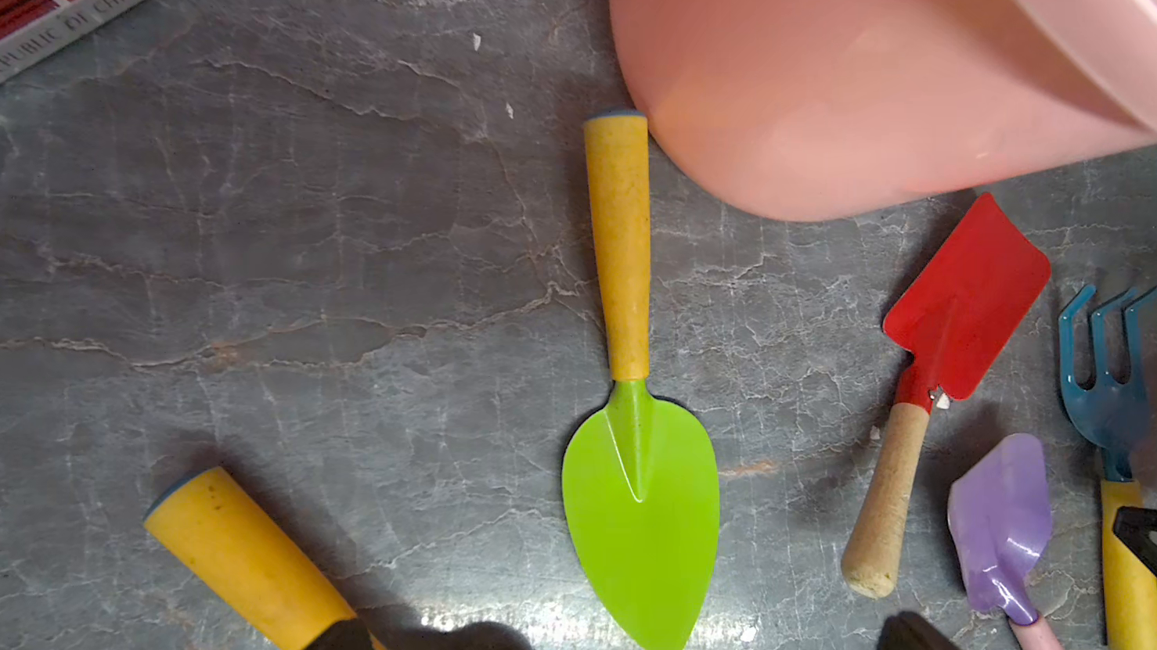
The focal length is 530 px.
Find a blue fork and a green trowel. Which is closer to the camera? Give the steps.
Blue fork: pixel (1108, 410), depth ≈ 32.3 cm
Green trowel: pixel (639, 461), depth ≈ 23.6 cm
Compare the depths: 23.6 < 32.3
Answer: green trowel
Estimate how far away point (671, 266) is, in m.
0.247
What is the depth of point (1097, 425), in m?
0.320
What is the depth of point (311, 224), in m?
0.203
